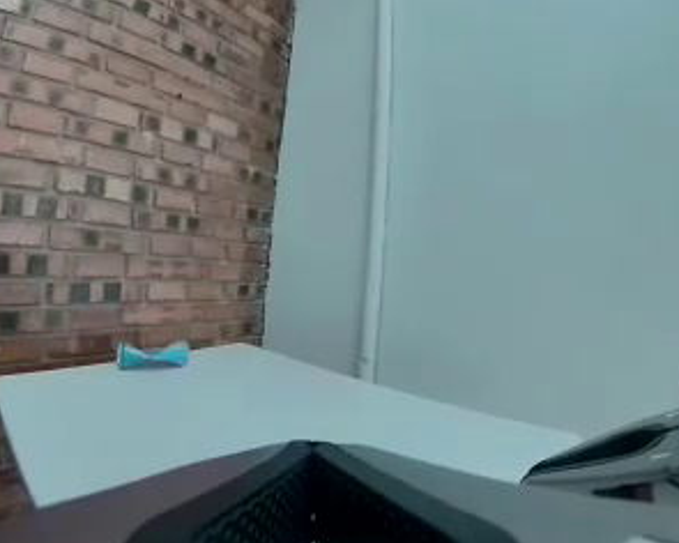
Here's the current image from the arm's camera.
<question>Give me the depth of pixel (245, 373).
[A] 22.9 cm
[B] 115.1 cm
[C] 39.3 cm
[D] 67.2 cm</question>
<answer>D</answer>
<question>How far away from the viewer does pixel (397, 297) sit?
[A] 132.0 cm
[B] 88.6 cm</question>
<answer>B</answer>
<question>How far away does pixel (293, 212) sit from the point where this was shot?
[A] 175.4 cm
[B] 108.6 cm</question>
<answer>B</answer>
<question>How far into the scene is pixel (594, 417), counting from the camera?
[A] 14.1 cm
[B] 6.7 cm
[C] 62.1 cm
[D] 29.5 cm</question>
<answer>C</answer>
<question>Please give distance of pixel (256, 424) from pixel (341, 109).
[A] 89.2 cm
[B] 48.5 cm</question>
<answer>A</answer>
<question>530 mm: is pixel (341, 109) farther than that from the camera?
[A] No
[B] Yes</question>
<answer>B</answer>
